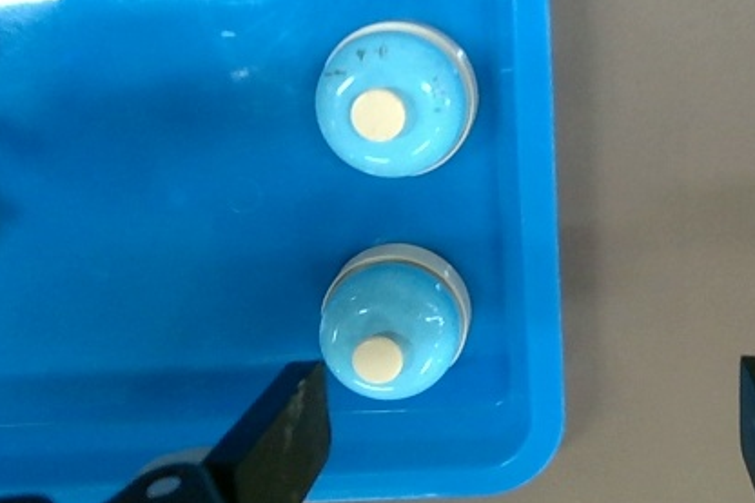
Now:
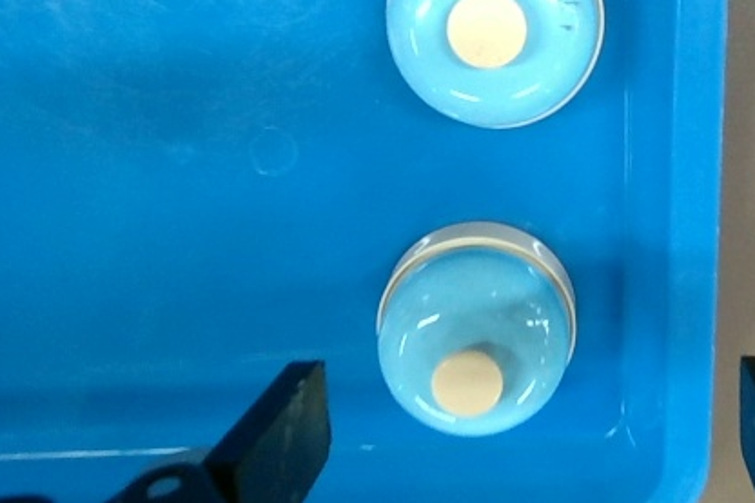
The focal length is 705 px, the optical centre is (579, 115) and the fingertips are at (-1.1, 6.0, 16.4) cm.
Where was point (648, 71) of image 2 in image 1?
[506, 133]
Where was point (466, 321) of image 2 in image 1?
[377, 315]
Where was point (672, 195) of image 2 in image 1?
[522, 221]
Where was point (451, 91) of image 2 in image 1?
[364, 156]
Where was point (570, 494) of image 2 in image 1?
[464, 444]
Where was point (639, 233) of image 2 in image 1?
[510, 246]
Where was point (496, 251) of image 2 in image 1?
[401, 265]
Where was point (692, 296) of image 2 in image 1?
[542, 296]
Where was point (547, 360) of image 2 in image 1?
[440, 342]
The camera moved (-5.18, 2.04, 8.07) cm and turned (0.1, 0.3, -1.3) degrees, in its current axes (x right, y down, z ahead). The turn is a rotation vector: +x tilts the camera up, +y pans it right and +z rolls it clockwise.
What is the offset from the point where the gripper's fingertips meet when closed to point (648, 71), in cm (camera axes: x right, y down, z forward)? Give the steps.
Match in image 1: (506, 133)
Lens distortion: small
Without the rotation = (506, 133) rotated by (-0.1, -0.3, 1.3) degrees = (502, 133)
Parallax in x = 502 - 648 = -146 px
Pixels from centre = 502 - 579 = -77 px
Depth = (focal length × move right - pixels from centre × move ahead) / parallax = (705 × (-5.18) - (-77) × 8.07) / (-146) = (-3651.9 - (-621.39)) / (-146) = -3030.51 / (-146) = 20.8 cm
Right of the camera = (x - centre x) × depth / focal length = (648 - 579) × 20.8 / 705 = 2.0 cm
Down from the camera = (y - centre y) × depth / focal length = (71 - 115) × 20.8 / 705 = -1.3 cm
Offset = (right, down, depth) - fingertips = (2.0, -1.3, 20.8) - (-1.1, 6.0, 16.4) = (3.1, -7.3, 4.4) cm
If I closed now, would that point be between the fingertips? no
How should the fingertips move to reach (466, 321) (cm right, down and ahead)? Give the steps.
Match in image 1: (377, 315)
Lens distortion: small
Without the rotation = (377, 315) rotated by (-0.1, -0.3, 1.3) degrees = (368, 312)
Parallax in x = 368 - 466 = -98 px
Pixels from centre = 368 - 579 = -211 px
Depth = (focal length × move right - pixels from centre × move ahead) / parallax = (705 × (-5.18) - (-211) × 8.07) / (-98) = (-3651.9 - (-1702.77)) / (-98) = -1949.13 / (-98) = 19.9 cm
Right of the camera = (x - centre x) × depth / focal length = (466 - 579) × 19.9 / 705 = -3.2 cm
Down from the camera = (y - centre y) × depth / focal length = (321 - 115) × 19.9 / 705 = 5.8 cm
Offset = (right, down, depth) - fingertips = (-3.2, 5.8, 19.9) - (-1.1, 6.0, 16.4) = (-2.1, -0.2, 3.5) cm
If I closed now, would that point be between the fingertips? no
